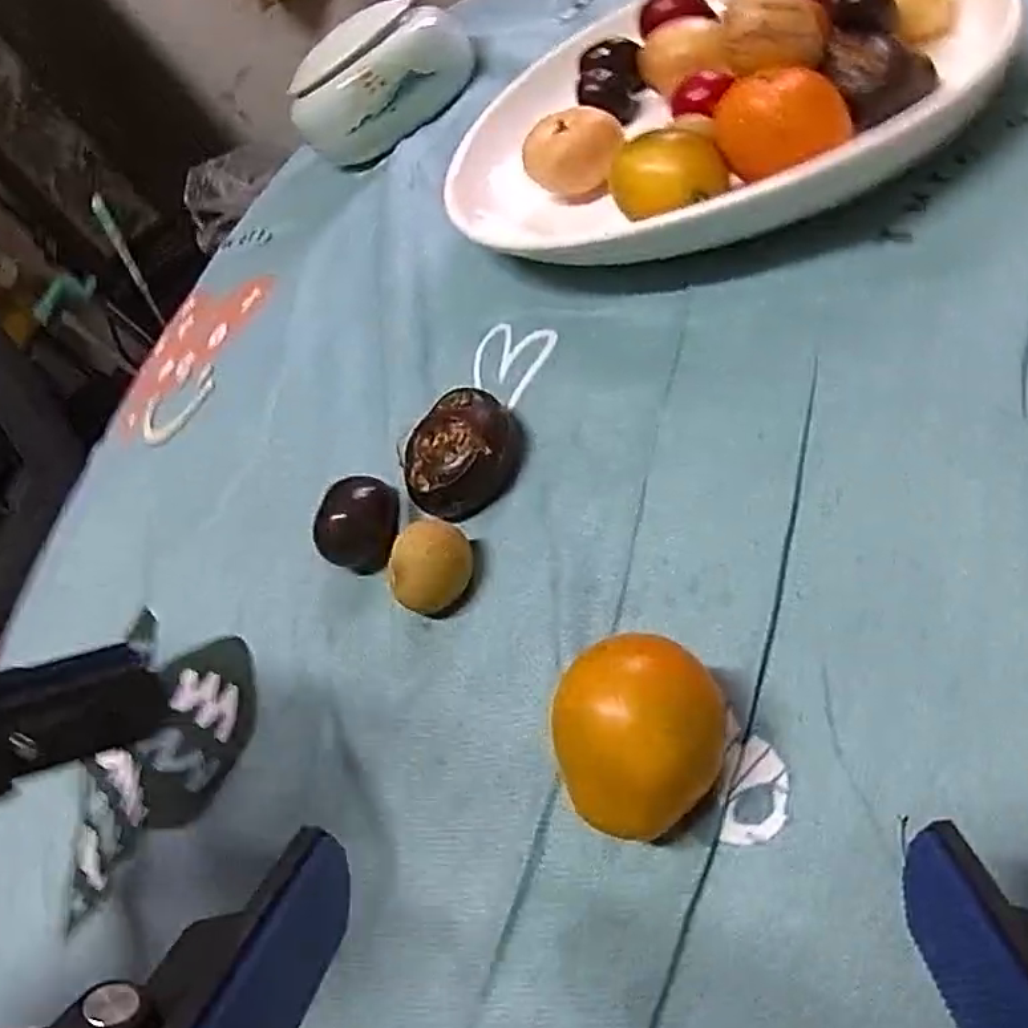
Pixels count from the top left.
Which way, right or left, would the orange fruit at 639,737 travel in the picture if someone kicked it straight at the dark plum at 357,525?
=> left
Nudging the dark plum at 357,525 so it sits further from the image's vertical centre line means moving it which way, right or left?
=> left
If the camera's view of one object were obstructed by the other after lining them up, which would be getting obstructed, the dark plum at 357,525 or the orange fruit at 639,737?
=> the dark plum
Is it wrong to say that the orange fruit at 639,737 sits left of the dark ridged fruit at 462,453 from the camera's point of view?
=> yes
